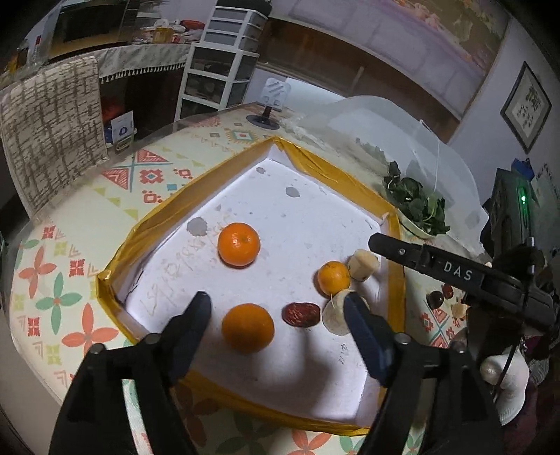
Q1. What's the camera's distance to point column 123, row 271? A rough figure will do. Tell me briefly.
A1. The depth is 12cm.

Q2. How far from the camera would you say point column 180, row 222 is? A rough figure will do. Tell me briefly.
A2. Close to 19cm.

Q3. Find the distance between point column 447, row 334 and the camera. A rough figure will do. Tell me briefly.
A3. Depth: 23cm.

